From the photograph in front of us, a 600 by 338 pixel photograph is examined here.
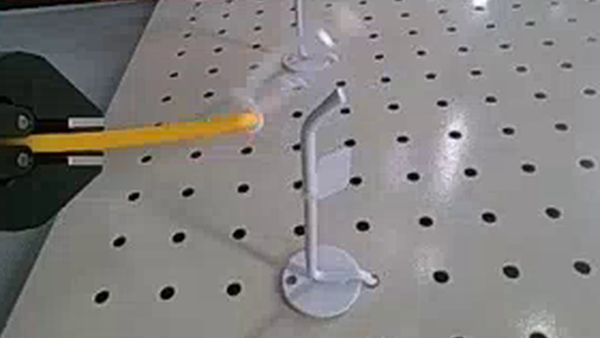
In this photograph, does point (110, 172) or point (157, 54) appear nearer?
point (110, 172)

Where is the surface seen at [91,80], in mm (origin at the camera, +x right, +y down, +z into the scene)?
(-175, -75, 380)

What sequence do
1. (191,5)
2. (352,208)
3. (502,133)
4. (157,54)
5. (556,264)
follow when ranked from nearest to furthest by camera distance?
(556,264) < (352,208) < (502,133) < (157,54) < (191,5)

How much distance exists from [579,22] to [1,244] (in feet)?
1.330

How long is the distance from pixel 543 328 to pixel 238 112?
0.193 metres

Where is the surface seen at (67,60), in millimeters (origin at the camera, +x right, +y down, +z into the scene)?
(-209, -98, 407)

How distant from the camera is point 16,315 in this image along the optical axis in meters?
0.198

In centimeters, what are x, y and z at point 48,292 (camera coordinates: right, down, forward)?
(-11.1, 5.5, 20.5)

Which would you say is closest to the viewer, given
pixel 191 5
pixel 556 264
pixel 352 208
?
pixel 556 264

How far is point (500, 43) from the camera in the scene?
316 mm

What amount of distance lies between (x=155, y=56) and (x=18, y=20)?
24.7 centimetres

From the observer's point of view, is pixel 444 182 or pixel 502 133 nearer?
pixel 444 182

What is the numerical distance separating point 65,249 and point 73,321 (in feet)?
0.136

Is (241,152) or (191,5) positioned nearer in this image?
(241,152)

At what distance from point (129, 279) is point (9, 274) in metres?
0.089

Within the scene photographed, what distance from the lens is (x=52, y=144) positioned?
0.114 metres

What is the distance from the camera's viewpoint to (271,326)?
0.186m

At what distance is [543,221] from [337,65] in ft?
0.535

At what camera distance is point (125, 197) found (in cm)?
24.2

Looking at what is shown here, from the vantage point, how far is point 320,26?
1.161 ft

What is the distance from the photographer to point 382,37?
335mm

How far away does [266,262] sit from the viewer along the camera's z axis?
0.680ft

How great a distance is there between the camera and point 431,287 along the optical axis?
19.2 cm
